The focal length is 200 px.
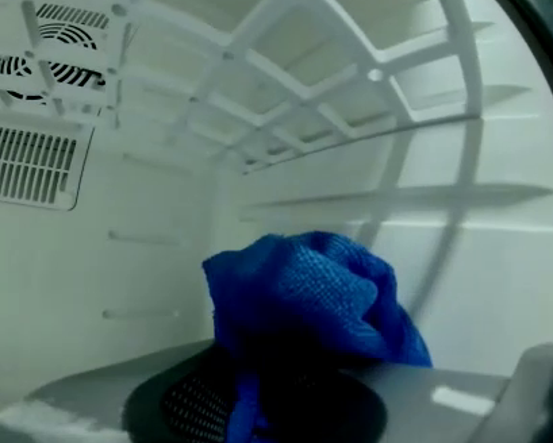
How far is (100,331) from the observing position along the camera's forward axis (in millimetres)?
103

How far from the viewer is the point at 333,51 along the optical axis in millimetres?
114

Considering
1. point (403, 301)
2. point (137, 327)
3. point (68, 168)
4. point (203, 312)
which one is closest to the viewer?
point (403, 301)

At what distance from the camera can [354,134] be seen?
0.10m

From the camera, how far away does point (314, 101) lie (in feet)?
0.24

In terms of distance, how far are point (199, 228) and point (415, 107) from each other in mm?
161

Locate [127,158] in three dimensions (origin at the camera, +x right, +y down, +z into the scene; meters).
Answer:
(-0.107, -0.049, 0.123)

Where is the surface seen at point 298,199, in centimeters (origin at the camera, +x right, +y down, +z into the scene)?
(1.3, -1.3, 12.0)

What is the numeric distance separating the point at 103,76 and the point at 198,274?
17.6cm

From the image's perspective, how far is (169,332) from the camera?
13.8cm

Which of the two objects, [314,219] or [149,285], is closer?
[314,219]

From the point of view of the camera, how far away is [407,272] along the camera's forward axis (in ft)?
0.23

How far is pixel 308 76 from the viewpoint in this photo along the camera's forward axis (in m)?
0.13

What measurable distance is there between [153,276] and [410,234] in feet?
0.53

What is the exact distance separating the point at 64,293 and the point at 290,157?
181 millimetres

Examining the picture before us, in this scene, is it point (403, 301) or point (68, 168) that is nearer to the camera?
point (403, 301)

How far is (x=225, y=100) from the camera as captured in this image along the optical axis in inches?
3.16
